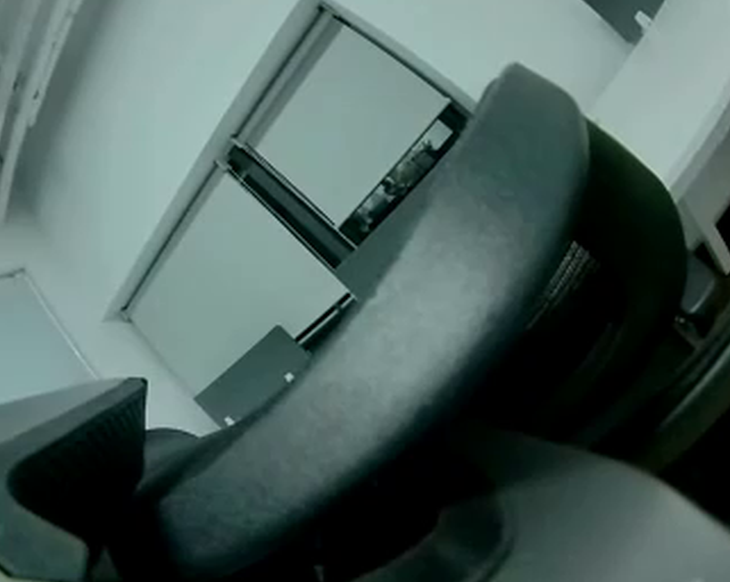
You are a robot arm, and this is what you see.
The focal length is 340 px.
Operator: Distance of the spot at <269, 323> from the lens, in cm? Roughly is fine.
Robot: 164 cm
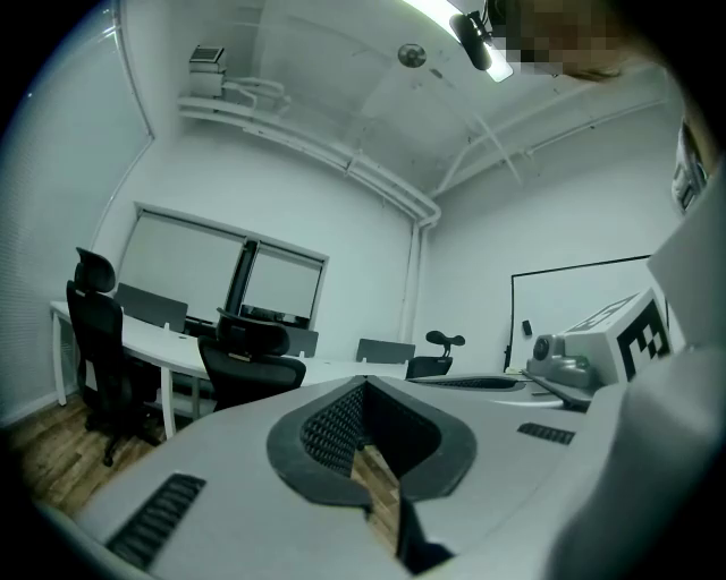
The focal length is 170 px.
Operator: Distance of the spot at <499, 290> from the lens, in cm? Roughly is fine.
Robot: 145 cm
